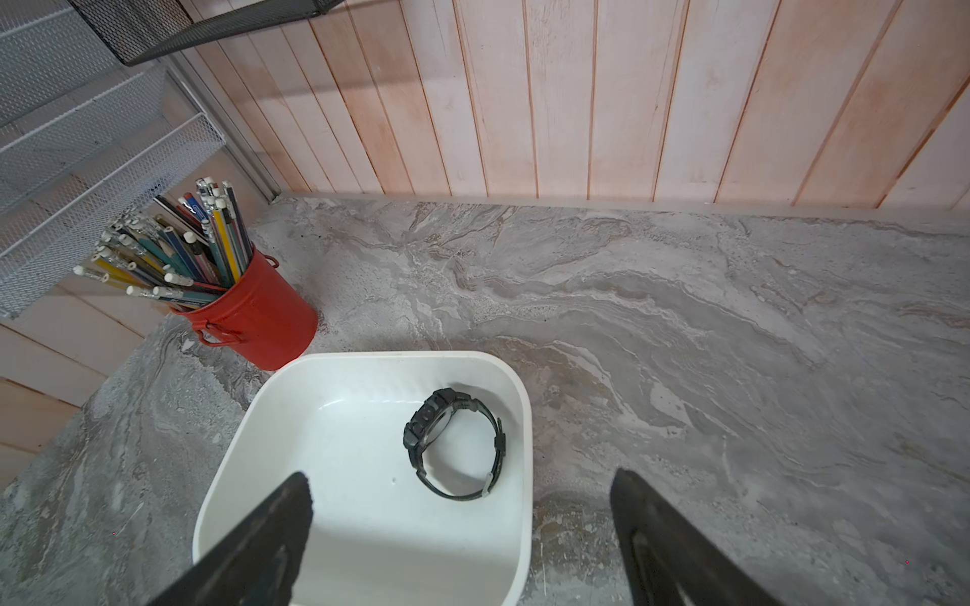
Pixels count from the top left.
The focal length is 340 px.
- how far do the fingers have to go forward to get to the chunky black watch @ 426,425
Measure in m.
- 0.137 m forward.
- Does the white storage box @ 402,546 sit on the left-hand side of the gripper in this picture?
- yes
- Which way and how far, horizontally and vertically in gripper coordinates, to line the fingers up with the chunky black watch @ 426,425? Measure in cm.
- Shift 3.3 cm left and 11.8 cm down.
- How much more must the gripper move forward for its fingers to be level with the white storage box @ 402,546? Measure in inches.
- Roughly 3.7 in ahead of the tips.
